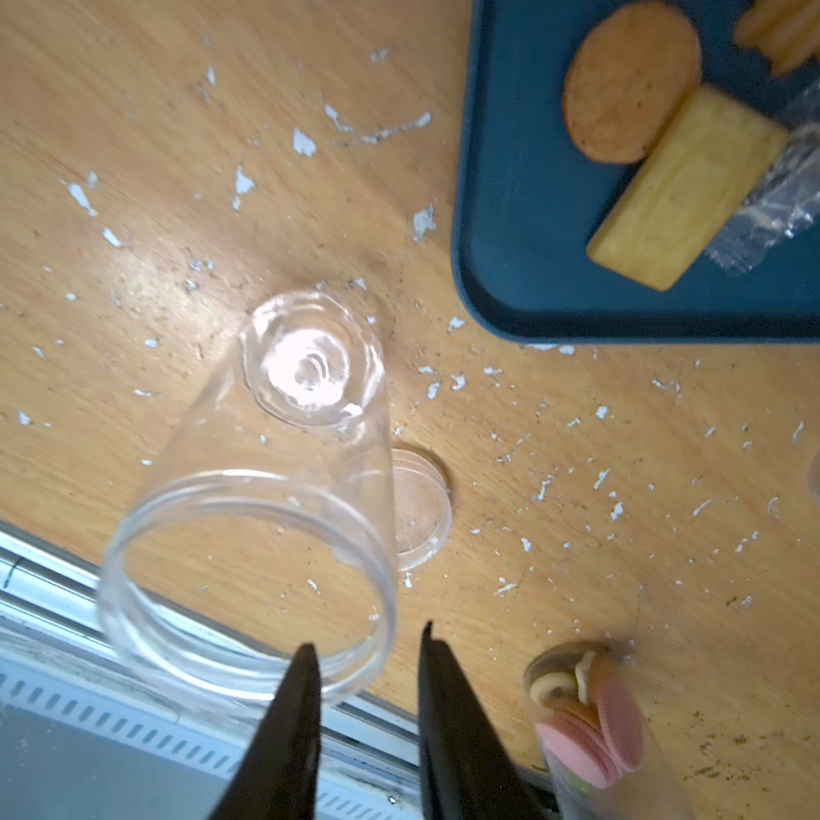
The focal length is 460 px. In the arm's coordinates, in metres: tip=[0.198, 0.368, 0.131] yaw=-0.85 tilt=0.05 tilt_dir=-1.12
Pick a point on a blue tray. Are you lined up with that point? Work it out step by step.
Blue tray: at (513, 212)
Where the gripper would land: (353, 392)
Offset right in the image ~ 0.059 m
Offset up in the image ~ 0.070 m
Image right, in the arm's axes = (cos(yaw), sin(yaw)) = (cos(-0.85), sin(-0.85)) = (0.660, -0.751)
Image up, in the arm's axes = (-sin(yaw), cos(yaw)) = (0.751, 0.660)
Move = offset right * image right + offset up * image up = 0.059 * (0.660, -0.751) + 0.070 * (0.751, 0.660) = (0.092, 0.002) m
New position = tip + move = (0.198, 0.368) + (0.092, 0.002) = (0.290, 0.370) m
Distance to move = sqrt(0.092**2 + 0.002**2) = 0.092 m
Lined up (within 0.02 m)? 0.092 >= 0.02, so no
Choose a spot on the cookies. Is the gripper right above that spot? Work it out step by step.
Cookies: at (686, 184)
Where the gripper would land: (353, 392)
Offset right in the image ~ 0.112 m
Offset up in the image ~ 0.081 m
Image right, in the arm's axes = (cos(yaw), sin(yaw)) = (cos(-0.85), sin(-0.85)) = (0.660, -0.751)
Image up, in the arm's axes = (-sin(yaw), cos(yaw)) = (0.751, 0.660)
Move = offset right * image right + offset up * image up = 0.112 * (0.660, -0.751) + 0.081 * (0.751, 0.660) = (0.135, -0.031) m
New position = tip + move = (0.198, 0.368) + (0.135, -0.031) = (0.333, 0.337) m
Distance to move = sqrt(0.135**2 + (-0.031)**2) = 0.139 m
Lined up (within 0.02 m)? 0.139 >= 0.02, so no
